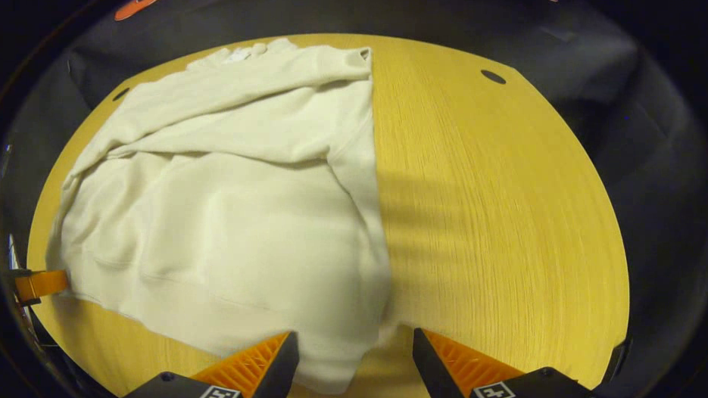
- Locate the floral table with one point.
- I'd need a view that shows the floral table, and this one doesn't.
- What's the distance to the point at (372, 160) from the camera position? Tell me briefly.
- 0.213 m from the camera.
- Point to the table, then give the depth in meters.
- (498, 208), 0.206 m
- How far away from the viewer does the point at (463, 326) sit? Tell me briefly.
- Close to 0.146 m.
